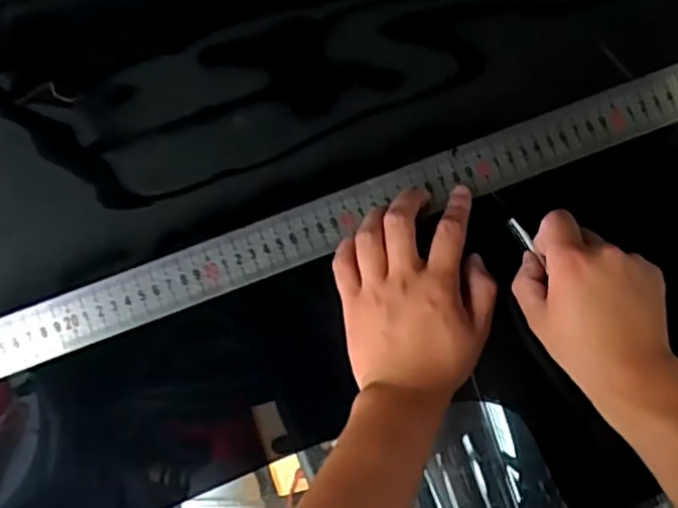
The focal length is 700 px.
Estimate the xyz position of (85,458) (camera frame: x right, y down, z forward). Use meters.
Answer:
(-0.350, 0.294, 1.037)

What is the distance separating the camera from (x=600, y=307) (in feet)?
1.266

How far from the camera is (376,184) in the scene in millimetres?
491

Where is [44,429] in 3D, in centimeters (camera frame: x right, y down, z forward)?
(-38.9, 24.5, 100.8)

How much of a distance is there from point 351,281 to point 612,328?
0.550 ft

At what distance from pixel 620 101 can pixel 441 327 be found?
20.7 centimetres

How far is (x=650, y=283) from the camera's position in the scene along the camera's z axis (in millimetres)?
393

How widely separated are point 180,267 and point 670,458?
1.106ft

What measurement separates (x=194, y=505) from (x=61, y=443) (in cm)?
19.9

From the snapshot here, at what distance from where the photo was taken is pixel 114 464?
1.057m

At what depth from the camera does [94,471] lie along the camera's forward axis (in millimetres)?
1046

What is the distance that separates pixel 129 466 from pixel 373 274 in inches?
29.91

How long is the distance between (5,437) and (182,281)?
2.206 feet

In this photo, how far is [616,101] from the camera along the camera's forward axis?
18.74 inches

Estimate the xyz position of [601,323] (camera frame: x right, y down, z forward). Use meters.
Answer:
(0.154, 0.040, 0.385)

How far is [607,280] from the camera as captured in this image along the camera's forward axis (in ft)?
1.270

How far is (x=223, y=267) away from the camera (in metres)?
0.496

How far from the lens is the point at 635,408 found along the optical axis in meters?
0.362
